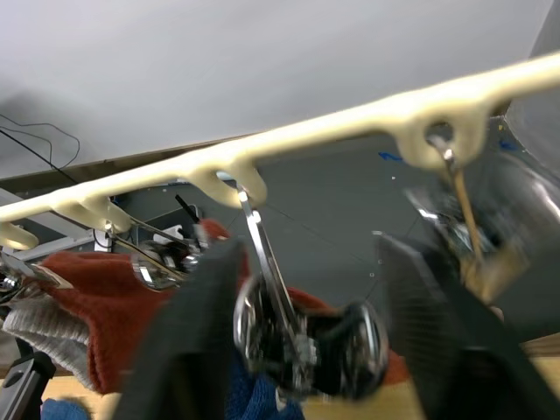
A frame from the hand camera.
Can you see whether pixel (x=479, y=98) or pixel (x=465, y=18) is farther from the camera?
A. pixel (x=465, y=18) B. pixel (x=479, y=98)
A
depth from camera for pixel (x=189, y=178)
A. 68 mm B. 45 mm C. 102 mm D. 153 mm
C
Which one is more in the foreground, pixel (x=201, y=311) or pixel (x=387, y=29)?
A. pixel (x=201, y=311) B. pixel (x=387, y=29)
A
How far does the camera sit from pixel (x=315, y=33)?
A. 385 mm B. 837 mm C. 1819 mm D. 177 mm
B
